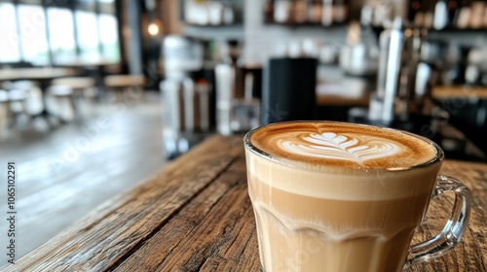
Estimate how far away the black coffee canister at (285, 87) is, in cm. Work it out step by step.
Opposite edges: (289, 57), (289, 120)
Physical span ≈ 25.7 cm
Apparent span = 120 − 57 = 63 px
Focal length ≈ 350 px
Depth = focal length × physical span / apparent span = 350 × 25.7 / 63 = 142.8 cm
